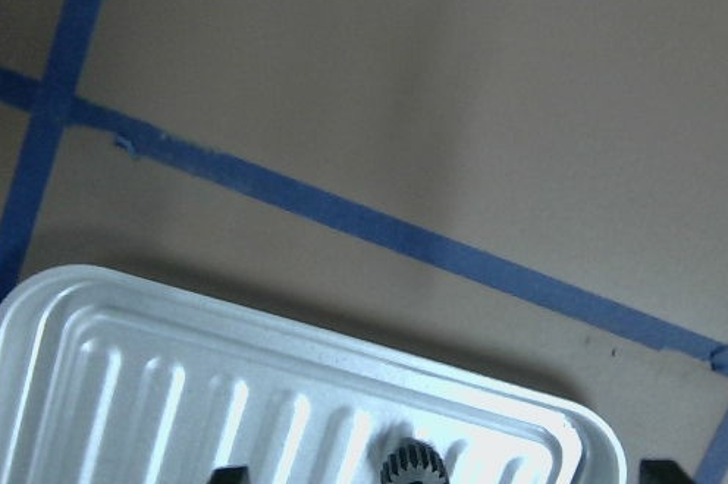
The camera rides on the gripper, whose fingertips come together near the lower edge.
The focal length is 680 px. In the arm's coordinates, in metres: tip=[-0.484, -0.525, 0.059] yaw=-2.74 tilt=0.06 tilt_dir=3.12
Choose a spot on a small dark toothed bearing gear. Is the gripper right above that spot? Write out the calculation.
Small dark toothed bearing gear: at (414, 483)
Where the gripper would land: (417, 390)
Error right in the image ≈ -0.002 m
Error up in the image ≈ -0.028 m
Image right, in the arm's axes = (cos(yaw), sin(yaw)) = (cos(-2.74), sin(-2.74)) = (-0.920, -0.391)
Image up, in the arm's axes = (-sin(yaw), cos(yaw)) = (0.391, -0.920)
Move = error right × image right + error up × image up = -0.002 × (-0.920, -0.391) + (-0.028) × (0.391, -0.920) = (-0.009, 0.027) m
New position = tip + move = (-0.484, -0.525) + (-0.009, 0.027) = (-0.493, -0.498) m
Distance to move = √((-0.009)² + 0.027²) = 0.028 m
Lined up (within 0.02 m)? 0.028 ≥ 0.02, so no
